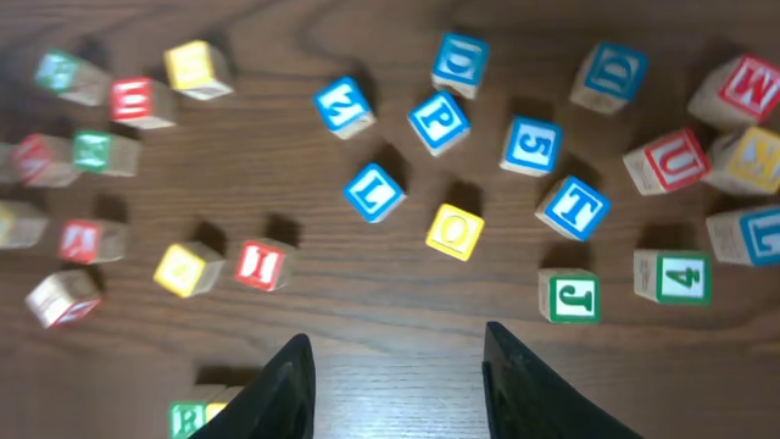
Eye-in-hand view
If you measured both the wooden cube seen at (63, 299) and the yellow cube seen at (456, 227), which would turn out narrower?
the yellow cube
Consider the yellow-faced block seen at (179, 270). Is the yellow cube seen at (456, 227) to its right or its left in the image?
right
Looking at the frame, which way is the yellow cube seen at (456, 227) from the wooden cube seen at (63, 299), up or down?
up
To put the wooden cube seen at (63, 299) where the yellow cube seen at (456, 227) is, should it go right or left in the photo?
right
